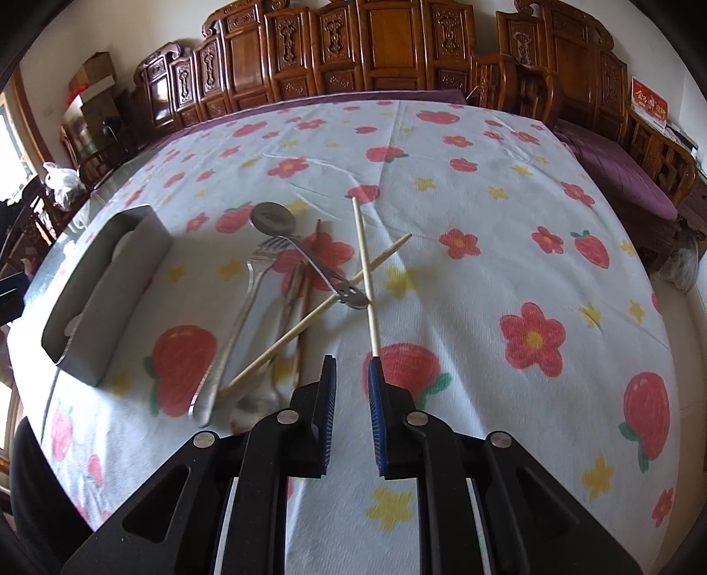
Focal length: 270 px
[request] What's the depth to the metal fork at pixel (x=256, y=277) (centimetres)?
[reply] 20.9 cm
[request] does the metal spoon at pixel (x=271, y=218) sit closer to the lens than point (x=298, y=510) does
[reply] No
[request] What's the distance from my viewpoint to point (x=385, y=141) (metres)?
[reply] 0.337 m
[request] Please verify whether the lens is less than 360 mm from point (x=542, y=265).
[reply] Yes
